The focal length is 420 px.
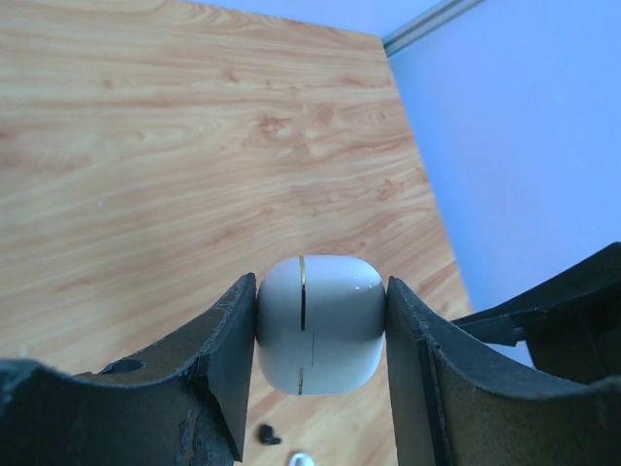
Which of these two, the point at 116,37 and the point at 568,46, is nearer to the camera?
the point at 116,37

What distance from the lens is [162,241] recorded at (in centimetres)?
38.9

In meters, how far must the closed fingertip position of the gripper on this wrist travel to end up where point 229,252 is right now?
0.301

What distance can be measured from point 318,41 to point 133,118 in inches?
13.86

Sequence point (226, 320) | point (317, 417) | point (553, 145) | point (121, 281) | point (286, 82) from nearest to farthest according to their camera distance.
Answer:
point (226, 320), point (121, 281), point (317, 417), point (286, 82), point (553, 145)

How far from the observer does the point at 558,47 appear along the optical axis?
64.2cm

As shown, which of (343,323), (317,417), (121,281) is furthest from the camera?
(317,417)

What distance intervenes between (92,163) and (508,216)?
2.213 feet

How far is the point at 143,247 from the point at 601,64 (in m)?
0.687

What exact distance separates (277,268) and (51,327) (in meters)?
0.254

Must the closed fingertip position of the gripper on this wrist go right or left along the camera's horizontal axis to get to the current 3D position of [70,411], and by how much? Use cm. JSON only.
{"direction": "left", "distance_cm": 2.8}

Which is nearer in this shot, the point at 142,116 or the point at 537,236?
the point at 142,116

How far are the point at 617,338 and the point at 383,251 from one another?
1.367 ft

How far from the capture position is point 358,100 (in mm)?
683

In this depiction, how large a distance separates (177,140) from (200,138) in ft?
0.093

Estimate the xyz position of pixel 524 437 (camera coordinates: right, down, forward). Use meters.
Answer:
(0.026, 0.025, 0.050)

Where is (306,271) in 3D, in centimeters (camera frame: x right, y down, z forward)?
(-0.1, 1.2, 13.5)

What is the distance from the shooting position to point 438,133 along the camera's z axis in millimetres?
798

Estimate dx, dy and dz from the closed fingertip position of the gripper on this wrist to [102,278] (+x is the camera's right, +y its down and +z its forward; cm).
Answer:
(-17.3, 1.8, 19.6)

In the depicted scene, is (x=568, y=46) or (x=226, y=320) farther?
(x=568, y=46)

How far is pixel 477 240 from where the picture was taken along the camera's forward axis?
0.801m

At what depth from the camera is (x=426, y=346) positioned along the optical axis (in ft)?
0.290

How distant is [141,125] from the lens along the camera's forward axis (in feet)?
1.311

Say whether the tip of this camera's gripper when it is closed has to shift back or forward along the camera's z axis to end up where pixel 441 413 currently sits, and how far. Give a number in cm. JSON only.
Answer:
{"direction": "back", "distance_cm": 7.5}

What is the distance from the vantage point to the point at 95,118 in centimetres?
37.1

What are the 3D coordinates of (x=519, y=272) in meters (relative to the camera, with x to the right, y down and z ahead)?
(0.391, 0.074, 0.767)

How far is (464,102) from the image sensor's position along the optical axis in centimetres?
75.3
